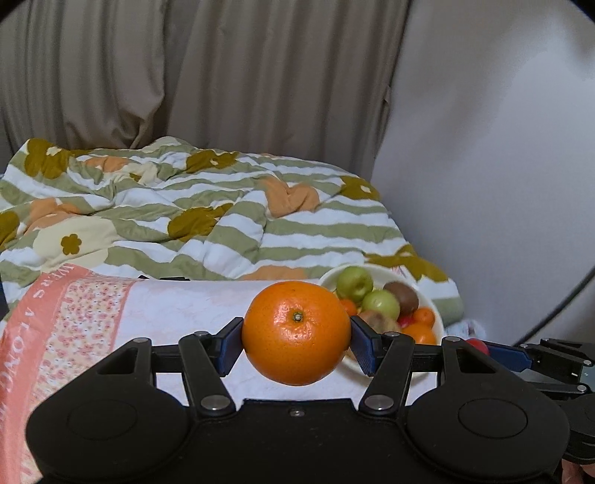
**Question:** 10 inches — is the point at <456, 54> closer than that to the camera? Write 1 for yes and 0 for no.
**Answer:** 0

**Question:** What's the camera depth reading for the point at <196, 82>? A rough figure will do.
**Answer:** 41 inches

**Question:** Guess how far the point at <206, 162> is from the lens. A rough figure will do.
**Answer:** 42 inches

